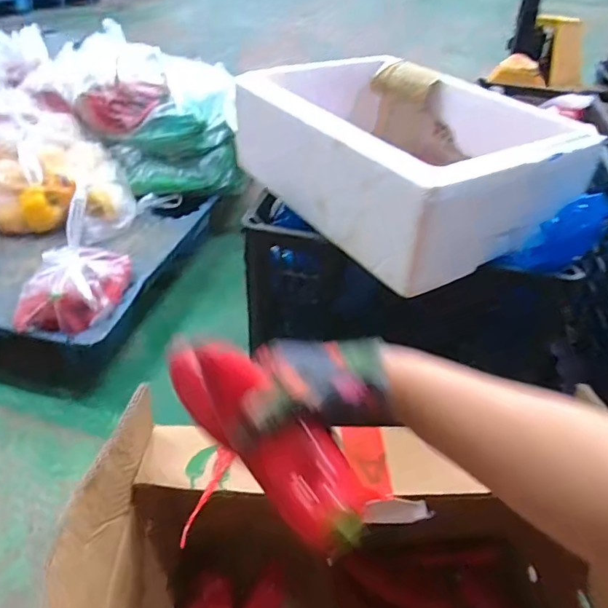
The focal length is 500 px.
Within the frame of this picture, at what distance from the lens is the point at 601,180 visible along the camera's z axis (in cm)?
89.1

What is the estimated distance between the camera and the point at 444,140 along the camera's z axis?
82.7 cm

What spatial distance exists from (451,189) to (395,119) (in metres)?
0.466

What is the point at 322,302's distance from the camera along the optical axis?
2.549 ft

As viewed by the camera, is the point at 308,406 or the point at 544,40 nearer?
the point at 308,406

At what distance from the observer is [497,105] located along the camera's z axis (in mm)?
707

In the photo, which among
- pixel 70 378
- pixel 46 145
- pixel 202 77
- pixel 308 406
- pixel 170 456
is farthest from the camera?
pixel 202 77

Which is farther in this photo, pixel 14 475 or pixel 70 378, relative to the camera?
pixel 70 378

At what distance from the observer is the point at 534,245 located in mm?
620

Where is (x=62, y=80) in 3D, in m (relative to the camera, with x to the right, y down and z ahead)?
(-0.622, -0.578, 1.277)

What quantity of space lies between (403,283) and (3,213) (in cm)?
99.8

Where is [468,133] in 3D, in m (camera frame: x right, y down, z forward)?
(0.256, -0.266, 0.770)

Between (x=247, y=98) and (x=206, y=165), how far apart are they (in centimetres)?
61.1

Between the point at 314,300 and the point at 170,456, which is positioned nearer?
the point at 170,456

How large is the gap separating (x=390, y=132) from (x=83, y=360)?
810mm

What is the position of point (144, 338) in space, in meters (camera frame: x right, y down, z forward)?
(-0.368, 0.080, 1.149)

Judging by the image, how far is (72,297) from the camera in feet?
3.050

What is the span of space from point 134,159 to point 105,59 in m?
0.272

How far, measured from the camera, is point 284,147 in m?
0.705

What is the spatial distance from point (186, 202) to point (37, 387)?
1.904 ft

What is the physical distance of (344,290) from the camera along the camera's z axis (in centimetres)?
79.0

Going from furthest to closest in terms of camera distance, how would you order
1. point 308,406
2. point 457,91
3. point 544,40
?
point 544,40, point 457,91, point 308,406

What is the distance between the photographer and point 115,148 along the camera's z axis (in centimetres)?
128.5
